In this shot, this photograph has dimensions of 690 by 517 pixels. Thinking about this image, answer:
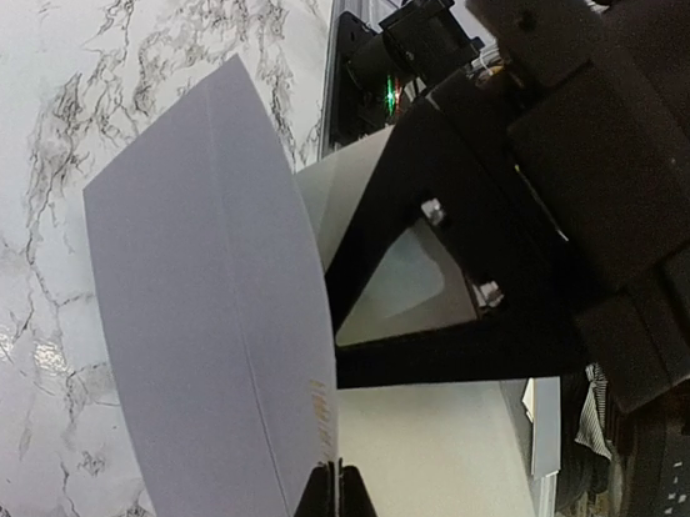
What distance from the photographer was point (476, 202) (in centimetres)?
7.9

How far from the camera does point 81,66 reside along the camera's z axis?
234mm

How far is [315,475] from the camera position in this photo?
8.4 cm

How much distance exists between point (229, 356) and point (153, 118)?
21.8 cm

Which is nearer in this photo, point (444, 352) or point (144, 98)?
point (444, 352)

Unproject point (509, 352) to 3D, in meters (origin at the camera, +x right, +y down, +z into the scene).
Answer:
(0.035, 0.020, 0.083)

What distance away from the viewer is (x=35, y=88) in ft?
0.69

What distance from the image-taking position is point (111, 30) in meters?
0.25

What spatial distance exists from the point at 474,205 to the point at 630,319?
1.48 inches

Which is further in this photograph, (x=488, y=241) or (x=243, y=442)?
(x=243, y=442)

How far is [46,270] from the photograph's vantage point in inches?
7.94

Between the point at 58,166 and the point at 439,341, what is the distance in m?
0.24

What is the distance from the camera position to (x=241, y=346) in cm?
12.1

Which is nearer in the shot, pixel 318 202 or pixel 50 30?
pixel 318 202

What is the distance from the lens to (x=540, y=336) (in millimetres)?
78

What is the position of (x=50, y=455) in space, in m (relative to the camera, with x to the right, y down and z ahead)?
(-0.164, 0.110, 0.178)

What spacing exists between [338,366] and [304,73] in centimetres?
34.5

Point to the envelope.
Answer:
(206, 319)
